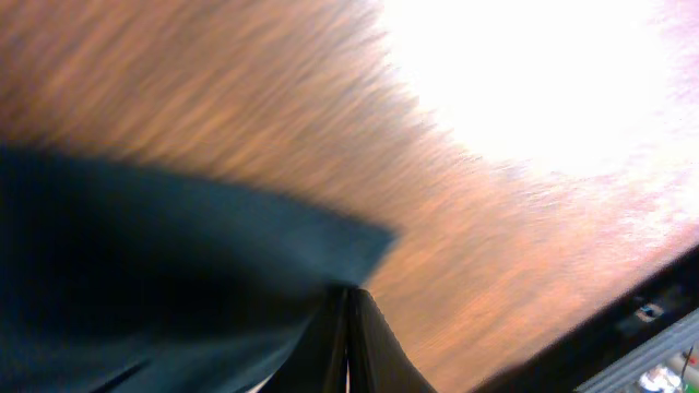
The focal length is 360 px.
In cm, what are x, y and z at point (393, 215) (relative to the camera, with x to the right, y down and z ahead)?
(1.2, 0.5, 8.9)

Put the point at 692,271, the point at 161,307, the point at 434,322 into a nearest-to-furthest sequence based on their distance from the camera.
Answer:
the point at 161,307, the point at 434,322, the point at 692,271

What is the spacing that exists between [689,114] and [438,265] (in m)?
0.09

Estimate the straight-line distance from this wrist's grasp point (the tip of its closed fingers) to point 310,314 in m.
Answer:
0.01

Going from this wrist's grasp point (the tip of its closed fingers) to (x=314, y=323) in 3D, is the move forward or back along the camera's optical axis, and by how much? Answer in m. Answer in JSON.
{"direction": "back", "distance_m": 0.024}

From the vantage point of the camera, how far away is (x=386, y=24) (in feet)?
0.20

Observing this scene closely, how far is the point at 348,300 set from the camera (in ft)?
0.28

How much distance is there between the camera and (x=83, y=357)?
8.2 cm

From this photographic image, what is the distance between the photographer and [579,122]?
0.09 m

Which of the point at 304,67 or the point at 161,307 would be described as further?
the point at 161,307

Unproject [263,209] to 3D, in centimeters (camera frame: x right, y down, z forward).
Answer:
(-1.7, 0.3, 7.5)

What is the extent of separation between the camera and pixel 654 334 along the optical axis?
171 millimetres

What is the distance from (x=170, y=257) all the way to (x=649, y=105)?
0.415 ft

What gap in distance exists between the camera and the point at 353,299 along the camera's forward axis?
8.3 cm

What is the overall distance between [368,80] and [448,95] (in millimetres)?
19

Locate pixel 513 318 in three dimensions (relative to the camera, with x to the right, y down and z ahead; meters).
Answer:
(0.070, 0.052, 0.148)

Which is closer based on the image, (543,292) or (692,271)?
(543,292)

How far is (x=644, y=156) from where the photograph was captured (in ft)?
0.36

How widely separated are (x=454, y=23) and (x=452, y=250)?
2.52 inches

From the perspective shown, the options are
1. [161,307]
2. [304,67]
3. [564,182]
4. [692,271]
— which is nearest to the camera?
[304,67]

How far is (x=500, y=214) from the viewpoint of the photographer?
4.04 inches

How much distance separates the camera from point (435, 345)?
0.457 ft

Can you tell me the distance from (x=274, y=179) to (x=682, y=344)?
0.771 ft

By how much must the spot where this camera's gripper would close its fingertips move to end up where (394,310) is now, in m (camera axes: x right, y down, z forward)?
(0.016, 0.003, 0.020)

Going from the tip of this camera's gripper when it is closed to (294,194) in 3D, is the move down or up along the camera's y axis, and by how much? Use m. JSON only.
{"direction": "up", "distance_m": 0.035}

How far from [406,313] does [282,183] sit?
70 mm

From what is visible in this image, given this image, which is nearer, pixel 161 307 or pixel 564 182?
pixel 161 307
